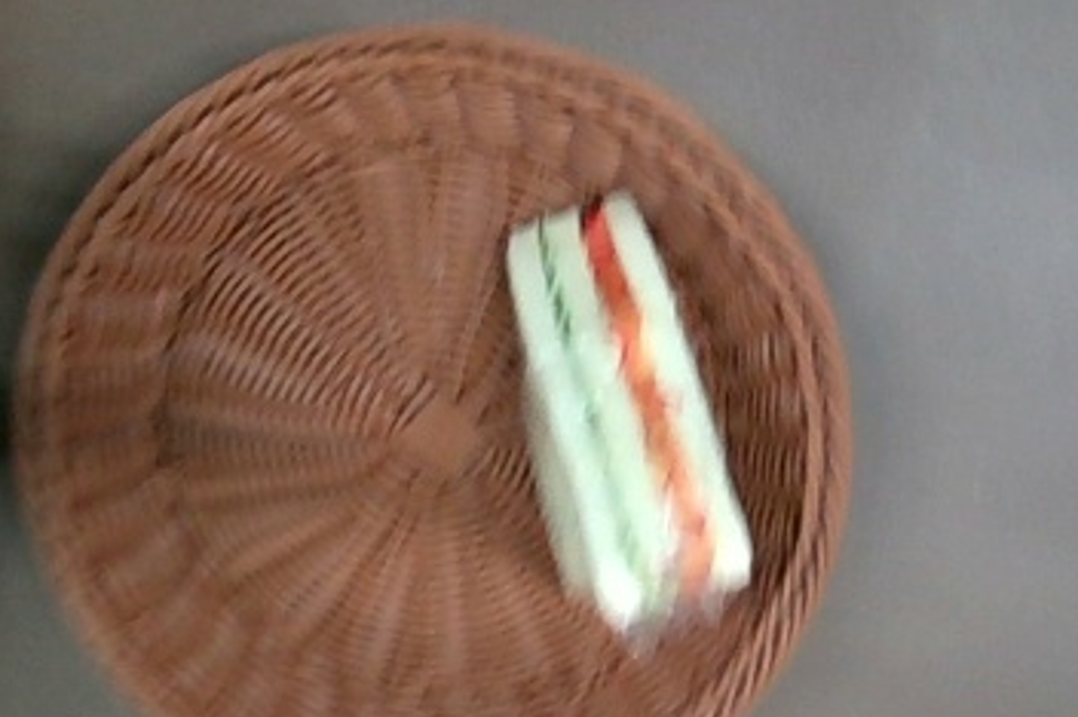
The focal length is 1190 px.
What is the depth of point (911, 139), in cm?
44.2
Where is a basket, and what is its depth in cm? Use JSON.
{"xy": [255, 476], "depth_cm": 44.6}
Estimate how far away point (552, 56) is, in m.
0.388
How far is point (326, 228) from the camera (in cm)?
42.5
